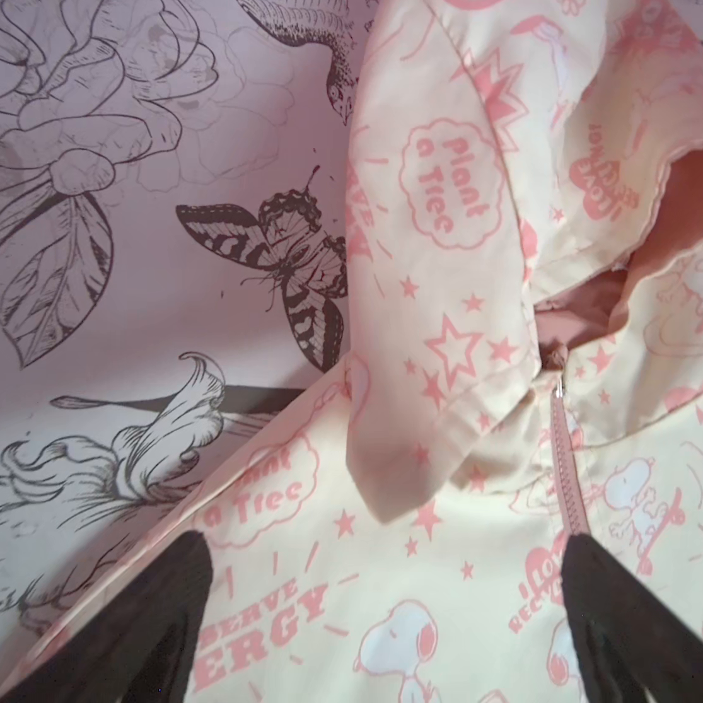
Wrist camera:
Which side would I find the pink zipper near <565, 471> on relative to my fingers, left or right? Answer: right
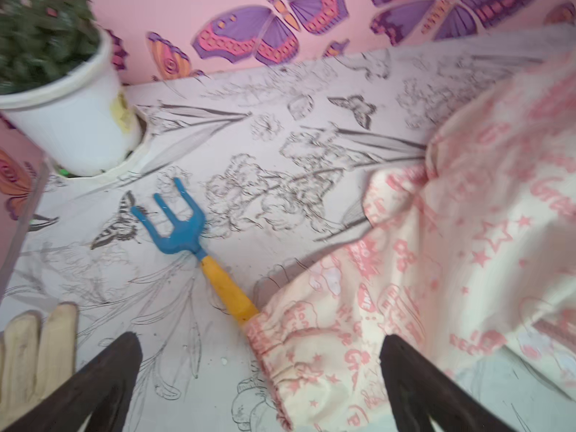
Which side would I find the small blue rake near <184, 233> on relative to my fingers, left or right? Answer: left
